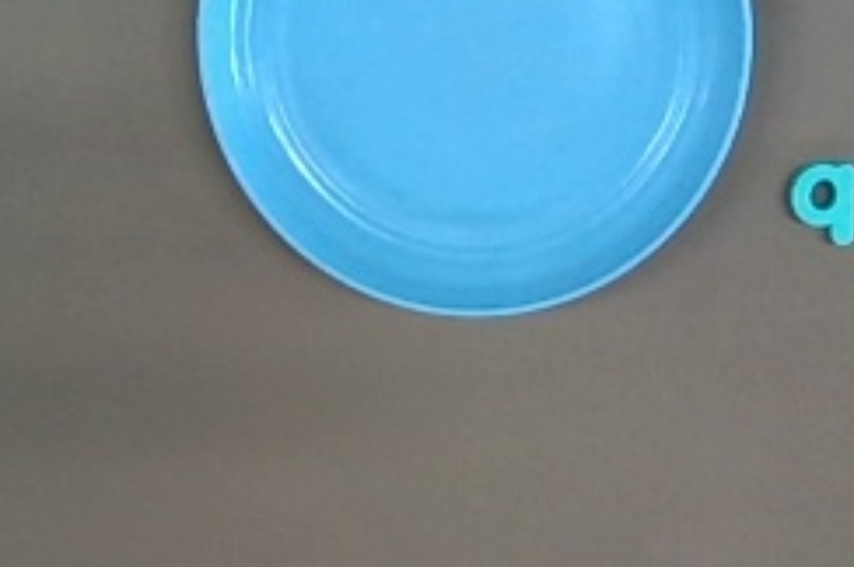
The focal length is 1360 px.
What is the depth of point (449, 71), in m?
0.505
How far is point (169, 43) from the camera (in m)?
0.506
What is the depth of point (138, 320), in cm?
54.0
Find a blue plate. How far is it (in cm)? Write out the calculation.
Location: (481, 36)
Opposite edges: (197, 35), (754, 35)
Apparent size = 754 - 197 = 557 px
Physical size ~ 19.8 cm
Depth = focal length * physical size / apparent size = 1360 * 19.8 / 557 = 48.3 cm
